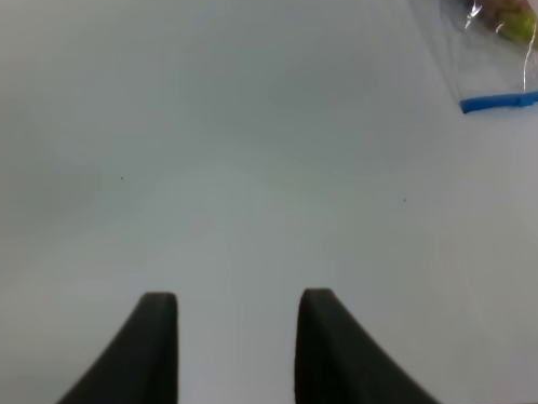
Input: For alignment with the blue strip at (x=524, y=98), what lateral step should the arm take in metres? Positive means right.
Output: 0.196
Input: What is the projected distance from the fingertips to the blue strip at (x=524, y=98) along the approach direction in metres?
Output: 0.314
